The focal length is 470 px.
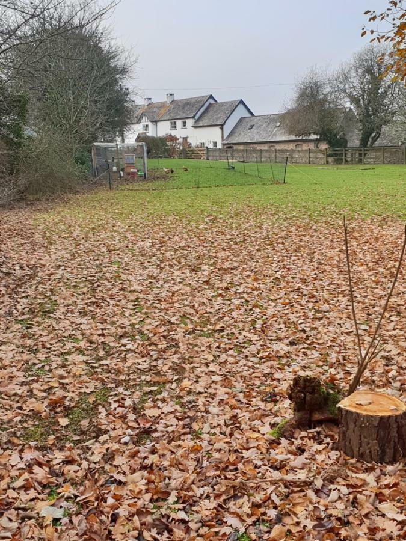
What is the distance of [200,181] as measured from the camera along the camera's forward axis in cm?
2847

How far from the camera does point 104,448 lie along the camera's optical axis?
13.5 ft

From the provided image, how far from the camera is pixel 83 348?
614 cm

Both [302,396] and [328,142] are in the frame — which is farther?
[328,142]

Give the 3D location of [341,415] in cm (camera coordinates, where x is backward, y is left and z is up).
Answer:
(-363, -107, -112)

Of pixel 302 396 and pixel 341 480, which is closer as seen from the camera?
pixel 341 480

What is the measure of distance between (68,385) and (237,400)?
6.26ft

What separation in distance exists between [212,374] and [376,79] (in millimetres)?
47954

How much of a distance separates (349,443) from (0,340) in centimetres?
475

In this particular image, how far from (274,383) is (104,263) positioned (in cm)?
614

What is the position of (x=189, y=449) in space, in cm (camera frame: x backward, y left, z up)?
(-404, 11, -154)

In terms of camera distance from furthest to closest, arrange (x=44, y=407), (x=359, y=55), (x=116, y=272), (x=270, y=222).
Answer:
(x=359, y=55), (x=270, y=222), (x=116, y=272), (x=44, y=407)

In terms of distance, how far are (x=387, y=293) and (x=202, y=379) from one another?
4015 mm

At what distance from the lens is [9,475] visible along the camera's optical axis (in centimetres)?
373

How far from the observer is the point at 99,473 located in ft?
12.5

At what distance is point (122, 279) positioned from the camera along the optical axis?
9.18 m

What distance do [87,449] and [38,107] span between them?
2550 cm

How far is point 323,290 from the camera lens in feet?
26.7

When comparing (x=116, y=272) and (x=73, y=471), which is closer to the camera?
(x=73, y=471)

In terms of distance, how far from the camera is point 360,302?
7480 millimetres

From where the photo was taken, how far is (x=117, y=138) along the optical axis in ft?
145

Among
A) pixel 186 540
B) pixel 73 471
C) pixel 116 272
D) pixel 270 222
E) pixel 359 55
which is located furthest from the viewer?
pixel 359 55

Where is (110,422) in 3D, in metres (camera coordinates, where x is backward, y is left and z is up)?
(-4.54, 0.89, -1.47)
